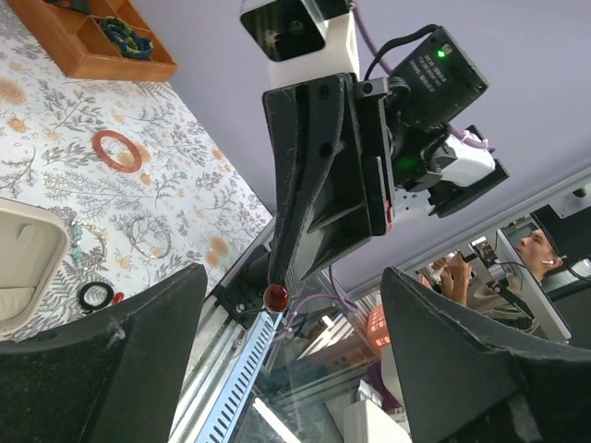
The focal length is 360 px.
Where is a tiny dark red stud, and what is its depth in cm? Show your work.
Position in the image: (275, 294)
Opposite edges: (275, 283), (275, 311)
Size in the image = 311 − 283 = 28 px
Physical size ≈ 1.3 cm
Distance from the camera = focal length × physical size ÷ size in the image = 360 × 1.3 ÷ 28 = 16.7 cm
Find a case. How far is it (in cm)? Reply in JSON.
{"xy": [33, 234], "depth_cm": 26.9}
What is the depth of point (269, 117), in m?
0.216
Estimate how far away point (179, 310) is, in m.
0.115
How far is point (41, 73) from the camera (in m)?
0.502
